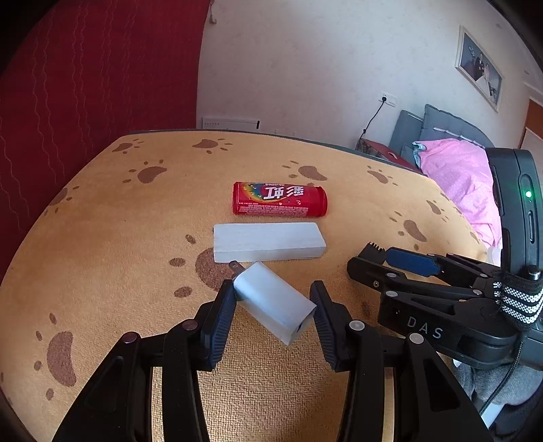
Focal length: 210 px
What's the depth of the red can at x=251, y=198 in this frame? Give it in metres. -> 0.183 metres
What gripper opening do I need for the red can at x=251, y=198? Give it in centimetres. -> 3.1 centimetres
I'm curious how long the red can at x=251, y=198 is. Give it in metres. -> 0.090 metres
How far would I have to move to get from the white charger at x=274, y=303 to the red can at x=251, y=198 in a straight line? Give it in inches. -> 4.2 inches
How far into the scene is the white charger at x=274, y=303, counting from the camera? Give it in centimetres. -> 10.1 centimetres
